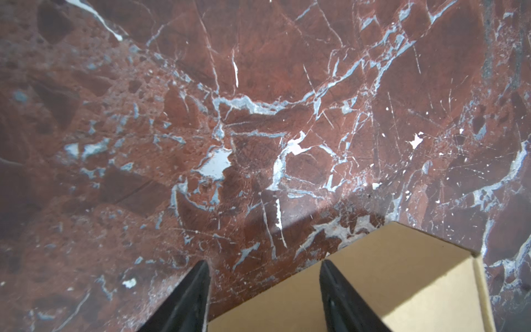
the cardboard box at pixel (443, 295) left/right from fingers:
Right: 0.08 m
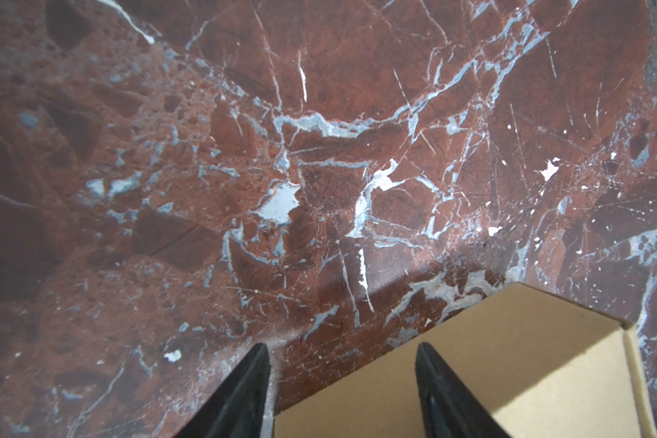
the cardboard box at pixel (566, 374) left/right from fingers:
Right: 0.08 m
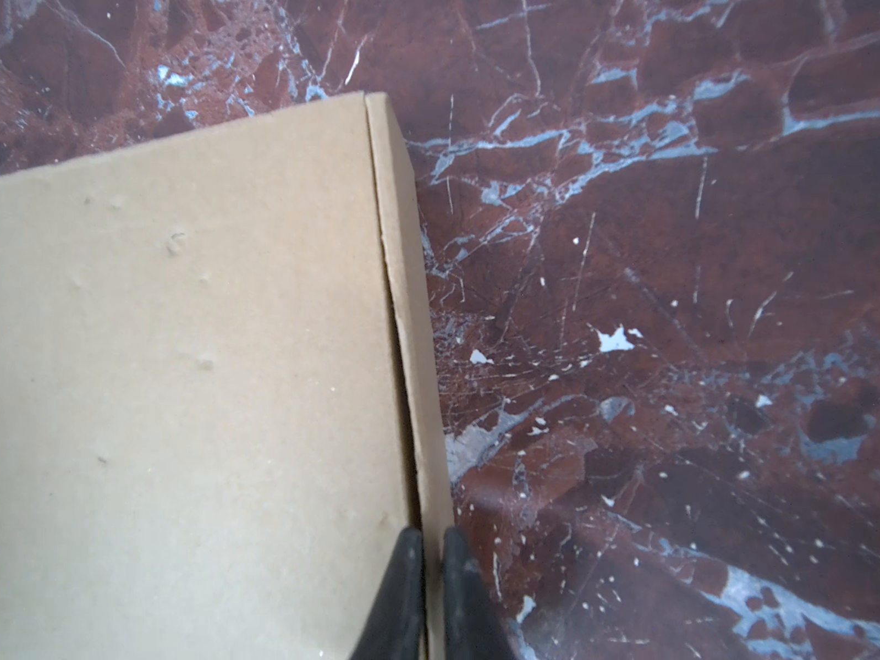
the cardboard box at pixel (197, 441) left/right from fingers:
Left: 0.07 m
